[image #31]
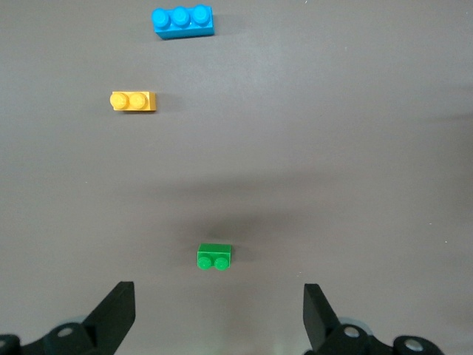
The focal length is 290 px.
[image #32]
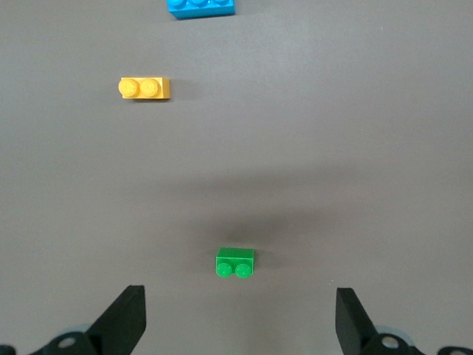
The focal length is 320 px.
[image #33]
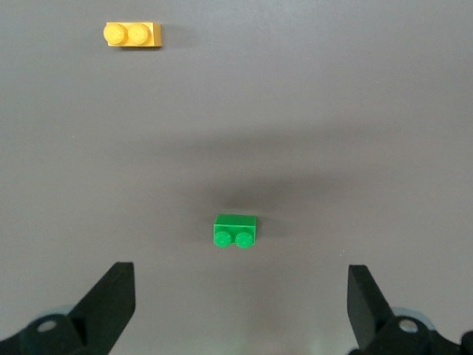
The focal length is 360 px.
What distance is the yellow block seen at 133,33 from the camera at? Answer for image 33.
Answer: 0.469 m
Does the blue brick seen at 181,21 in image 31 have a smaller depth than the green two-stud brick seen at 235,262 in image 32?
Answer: yes
